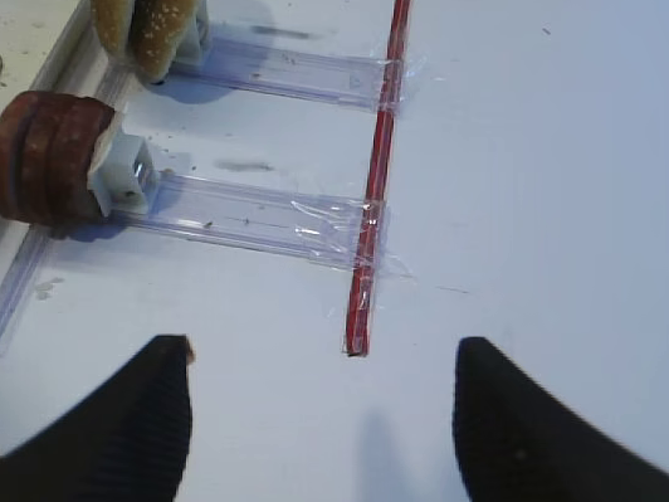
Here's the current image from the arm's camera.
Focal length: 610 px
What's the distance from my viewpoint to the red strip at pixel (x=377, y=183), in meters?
The depth is 0.343 m.
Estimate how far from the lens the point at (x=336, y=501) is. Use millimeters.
Its depth is about 263 mm.
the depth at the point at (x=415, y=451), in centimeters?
Maybe 27.5 cm.
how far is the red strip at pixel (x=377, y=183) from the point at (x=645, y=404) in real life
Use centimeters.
16.8 cm or so.
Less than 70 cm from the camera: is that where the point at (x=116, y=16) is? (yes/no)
yes
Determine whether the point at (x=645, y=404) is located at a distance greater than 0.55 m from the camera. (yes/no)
no
